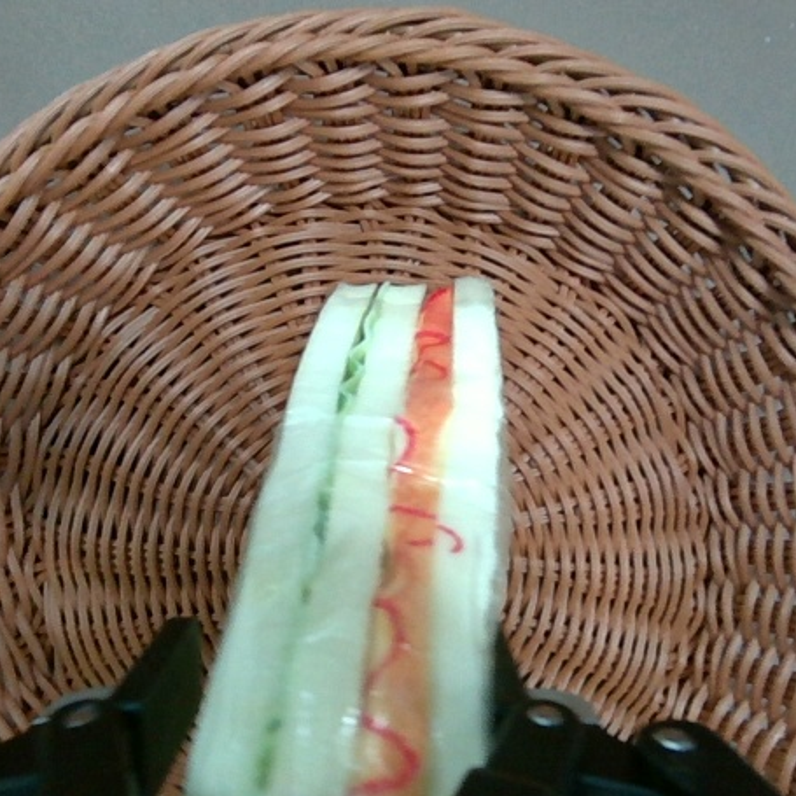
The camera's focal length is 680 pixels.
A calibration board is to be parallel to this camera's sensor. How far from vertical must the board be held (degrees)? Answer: 88
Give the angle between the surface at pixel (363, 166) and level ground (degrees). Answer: 60
